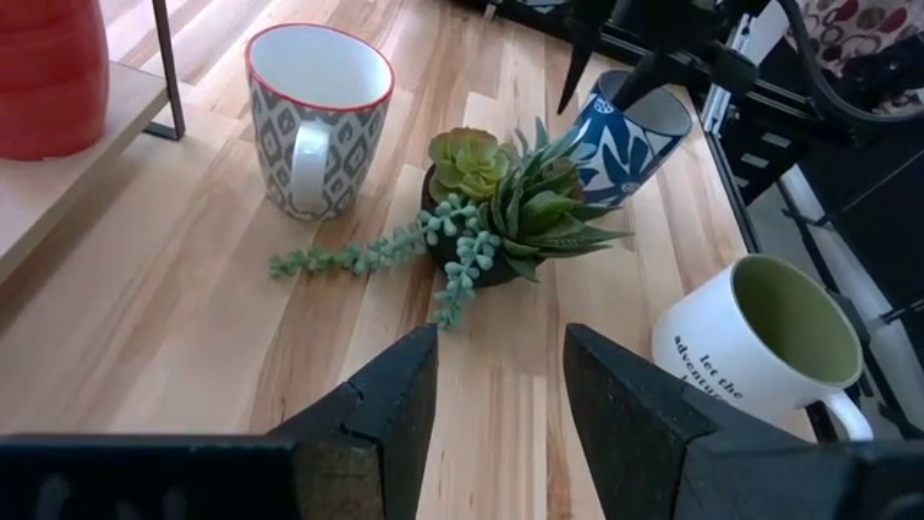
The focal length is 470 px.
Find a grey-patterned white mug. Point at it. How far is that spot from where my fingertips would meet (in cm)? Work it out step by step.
Where the fingertips would meet: at (508, 346), depth ≈ 11.0 cm
Grey-patterned white mug: at (319, 74), depth ≈ 30.6 cm
Forward = object depth - fingertip depth = 30.6 - 11.0 = 19.6 cm
Right of the fingertips ≈ -10.6 cm
Down from the fingertips ≈ -14.4 cm
Distance = √(forward² + right² + down²) = √(19.6² + (-10.6)² + (-14.4)²) = 26.5 cm
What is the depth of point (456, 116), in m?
0.464
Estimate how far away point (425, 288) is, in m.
0.329
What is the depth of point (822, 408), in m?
0.373
